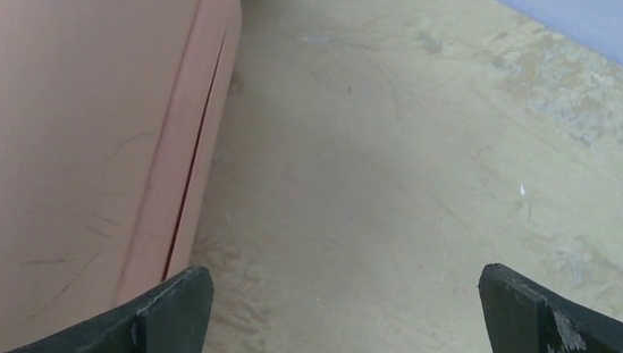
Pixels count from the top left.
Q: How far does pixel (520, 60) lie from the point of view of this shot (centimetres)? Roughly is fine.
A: 38 cm.
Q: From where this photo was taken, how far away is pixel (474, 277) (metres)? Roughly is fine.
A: 0.32 m.
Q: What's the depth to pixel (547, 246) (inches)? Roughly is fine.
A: 13 in.
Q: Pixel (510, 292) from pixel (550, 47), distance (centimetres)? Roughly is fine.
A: 33 cm.
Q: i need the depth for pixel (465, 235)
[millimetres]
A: 330 mm.
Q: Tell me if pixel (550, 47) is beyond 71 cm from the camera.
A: No.
